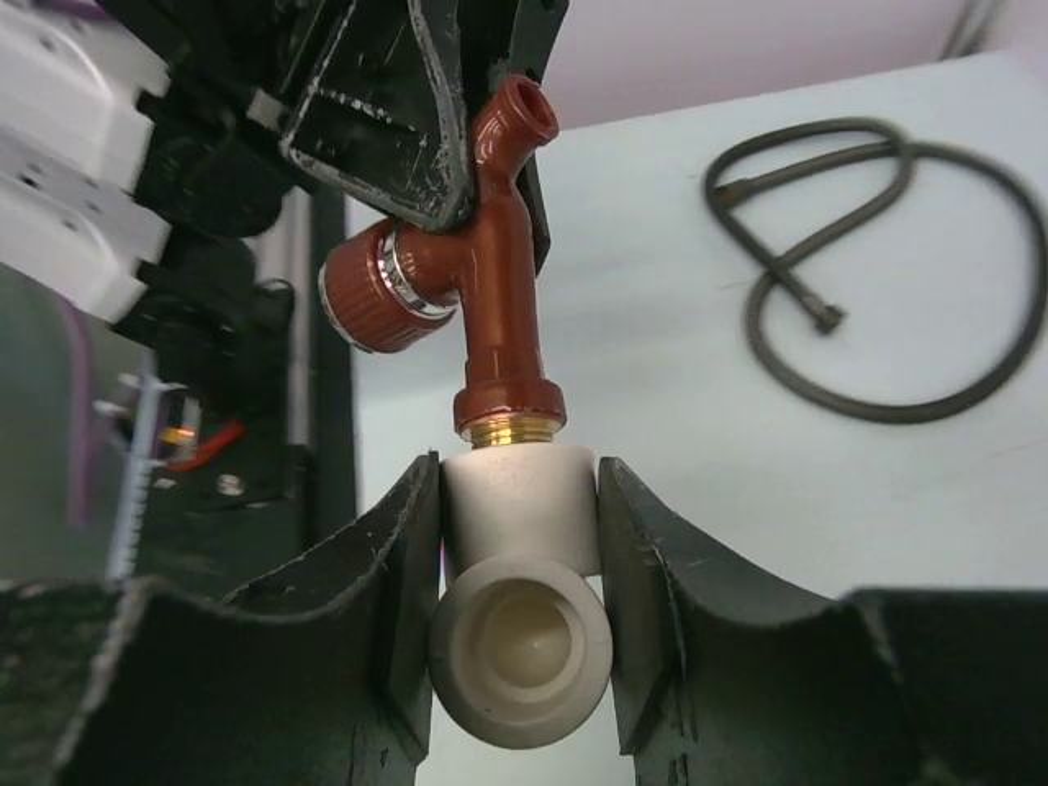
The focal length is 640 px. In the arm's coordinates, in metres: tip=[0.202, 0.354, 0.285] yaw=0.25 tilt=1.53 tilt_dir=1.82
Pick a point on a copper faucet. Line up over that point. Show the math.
Copper faucet: at (498, 311)
Spot straight below the gripper: (526, 469)
Gap right in the picture ≈ -0.005 m
Gap up in the picture ≈ 0.033 m
Picture right, in the arm's axes = (cos(yaw), sin(yaw)) = (cos(0.25), sin(0.25)) = (0.969, 0.247)
Picture up, in the arm's axes = (-sin(yaw), cos(yaw)) = (-0.247, 0.969)
Move = gap right * picture right + gap up * picture up = -0.005 * (0.969, 0.247) + 0.033 * (-0.247, 0.969) = (-0.013, 0.031) m
New position = tip + move = (0.202, 0.354) + (-0.013, 0.031) = (0.189, 0.385) m
Length of the move = sqrt((-0.013)^2 + 0.031^2) = 0.034 m
Lined up already (within 0.02 m)? 0.034 >= 0.02, so no
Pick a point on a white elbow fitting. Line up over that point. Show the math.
White elbow fitting: at (521, 631)
Spot straight below the gripper: (526, 469)
Gap right in the picture ≈ -0.001 m
Gap up in the picture ≈ -0.039 m
Picture right, in the arm's axes = (cos(yaw), sin(yaw)) = (cos(0.25), sin(0.25)) = (0.969, 0.247)
Picture up, in the arm's axes = (-sin(yaw), cos(yaw)) = (-0.247, 0.969)
Move = gap right * picture right + gap up * picture up = -0.001 * (0.969, 0.247) + (-0.039) * (-0.247, 0.969) = (0.009, -0.038) m
New position = tip + move = (0.202, 0.354) + (0.009, -0.038) = (0.211, 0.316) m
Length of the move = sqrt(0.009^2 + (-0.038)^2) = 0.039 m
Lined up already (within 0.02 m)? 0.039 >= 0.02, so no
